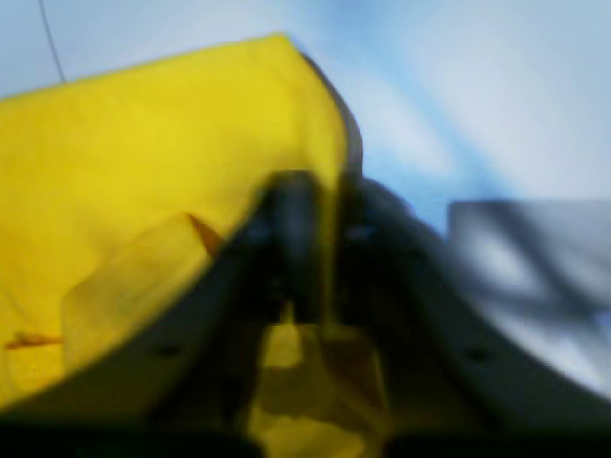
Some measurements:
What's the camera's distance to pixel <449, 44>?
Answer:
10.0 cm
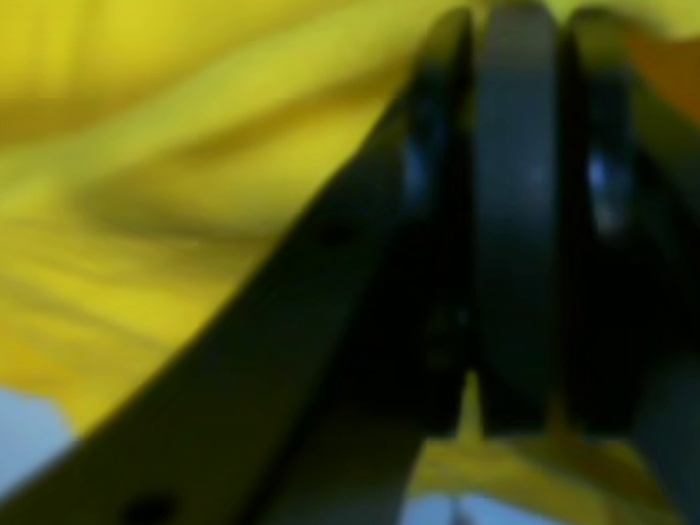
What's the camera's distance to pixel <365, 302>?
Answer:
8.1 cm
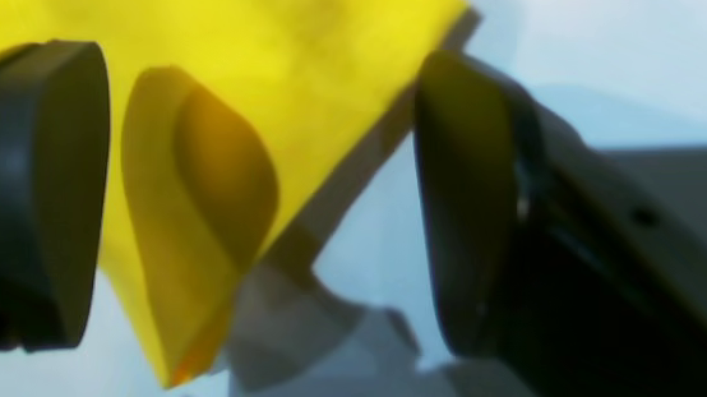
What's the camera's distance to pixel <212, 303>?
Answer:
15.8 cm
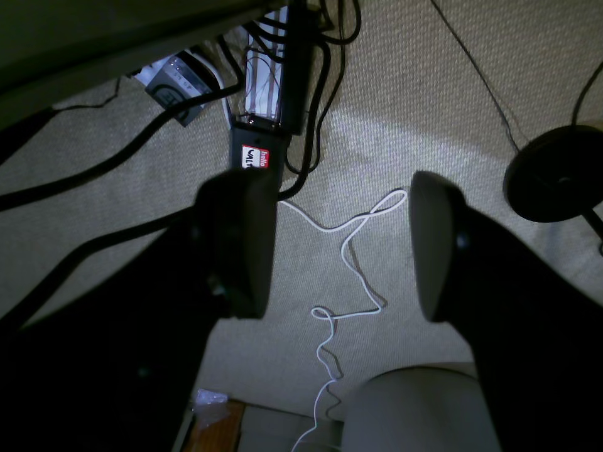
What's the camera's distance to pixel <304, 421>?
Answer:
140.7 cm
